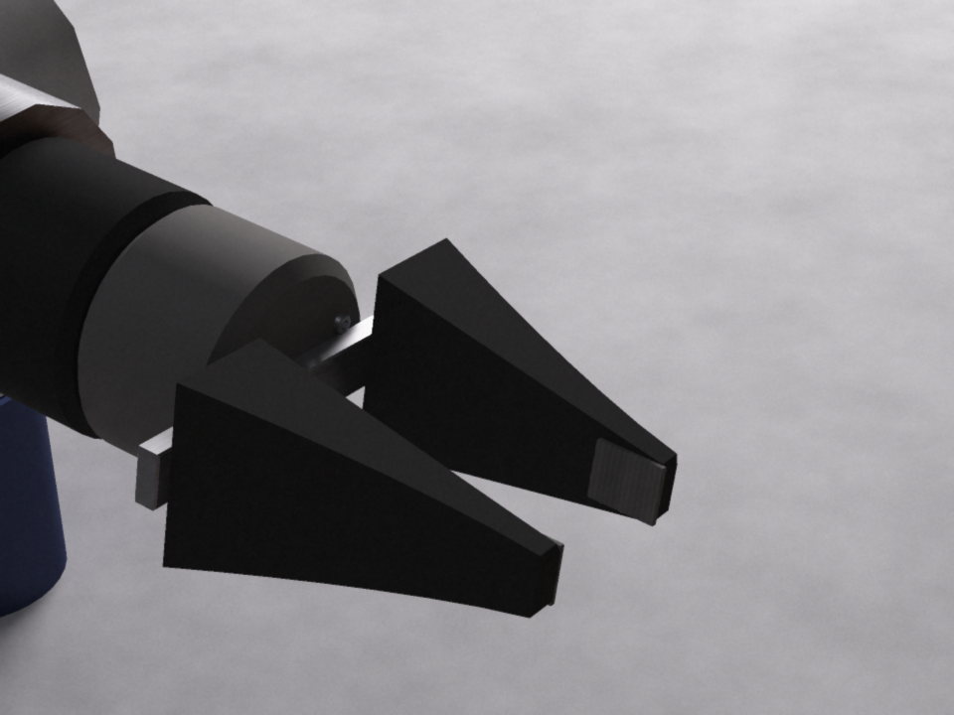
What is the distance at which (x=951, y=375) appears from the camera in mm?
958

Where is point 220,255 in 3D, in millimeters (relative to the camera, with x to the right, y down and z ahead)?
(-57, -23, 536)

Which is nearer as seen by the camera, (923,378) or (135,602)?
(135,602)

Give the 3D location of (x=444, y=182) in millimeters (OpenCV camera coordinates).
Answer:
(-15, -81, 1122)

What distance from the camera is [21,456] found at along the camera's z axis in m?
0.823

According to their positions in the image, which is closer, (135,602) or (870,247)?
(135,602)

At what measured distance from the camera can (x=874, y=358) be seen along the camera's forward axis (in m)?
0.971

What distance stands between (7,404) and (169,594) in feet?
0.305

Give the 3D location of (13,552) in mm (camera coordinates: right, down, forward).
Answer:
(-160, 67, 835)

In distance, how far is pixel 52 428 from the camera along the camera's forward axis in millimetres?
949

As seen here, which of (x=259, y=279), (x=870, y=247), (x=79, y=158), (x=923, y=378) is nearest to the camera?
(x=259, y=279)

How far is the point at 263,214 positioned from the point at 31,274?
55.9 cm

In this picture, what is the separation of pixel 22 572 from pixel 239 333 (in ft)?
1.125

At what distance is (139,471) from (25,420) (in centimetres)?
32.4

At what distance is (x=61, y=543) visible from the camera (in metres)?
0.861

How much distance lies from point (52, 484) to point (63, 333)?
1.036ft

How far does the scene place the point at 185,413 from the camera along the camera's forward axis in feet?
1.642

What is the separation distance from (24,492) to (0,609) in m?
0.044

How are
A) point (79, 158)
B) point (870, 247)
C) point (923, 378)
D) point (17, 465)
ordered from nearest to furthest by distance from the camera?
point (79, 158)
point (17, 465)
point (923, 378)
point (870, 247)

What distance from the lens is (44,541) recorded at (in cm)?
84.6

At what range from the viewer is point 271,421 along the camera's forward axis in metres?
0.496

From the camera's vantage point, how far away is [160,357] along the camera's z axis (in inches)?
20.81

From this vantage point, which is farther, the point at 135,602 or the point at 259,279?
the point at 135,602
